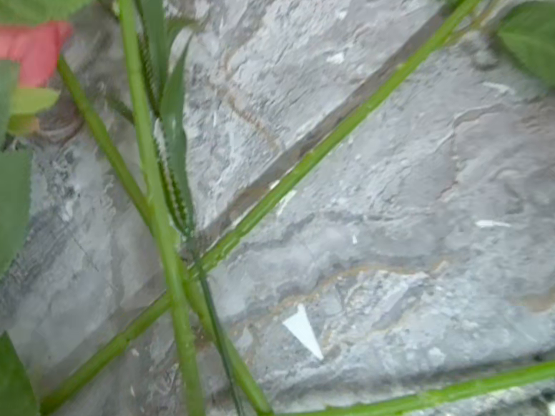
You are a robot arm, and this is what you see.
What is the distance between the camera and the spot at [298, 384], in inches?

6.8 in.

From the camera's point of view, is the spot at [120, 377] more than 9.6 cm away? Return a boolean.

True

